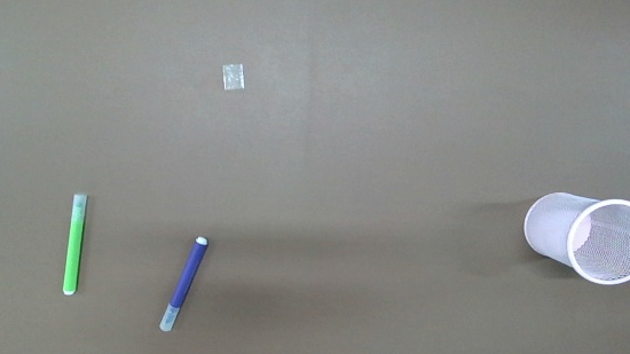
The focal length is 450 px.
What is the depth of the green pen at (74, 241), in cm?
58.5
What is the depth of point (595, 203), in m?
0.453
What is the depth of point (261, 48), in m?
0.532
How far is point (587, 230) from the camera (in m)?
0.515
